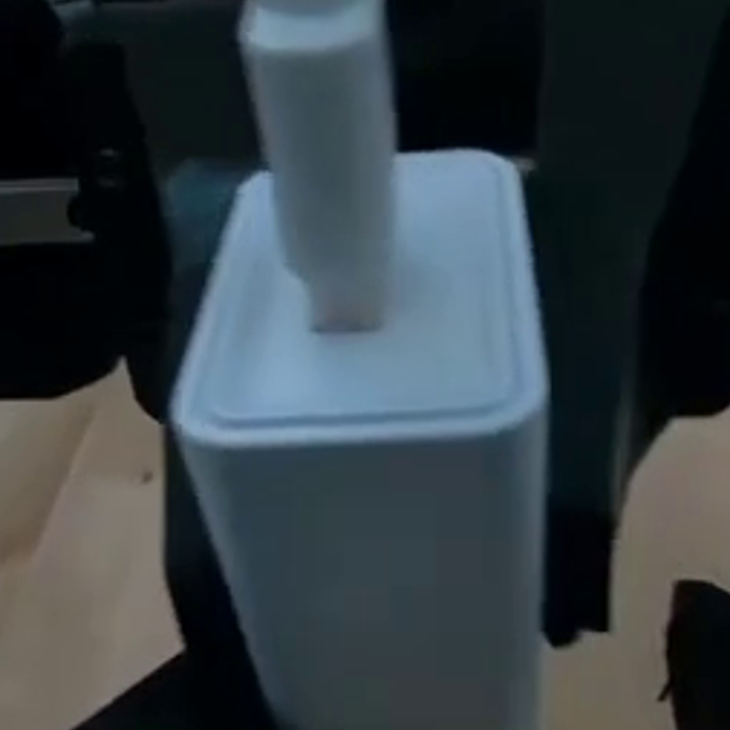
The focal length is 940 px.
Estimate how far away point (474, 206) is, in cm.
7.1
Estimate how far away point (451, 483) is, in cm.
5.9
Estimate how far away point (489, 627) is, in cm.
6.8
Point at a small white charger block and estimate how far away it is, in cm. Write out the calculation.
Pixel: (362, 434)
Endpoints: (194, 481), (543, 481)
Size in pixels = 543 − 194 = 349 px
True size ≈ 2.2 cm
Depth = focal length × true size / size in pixels = 940 × 2.2 / 349 = 5.9 cm
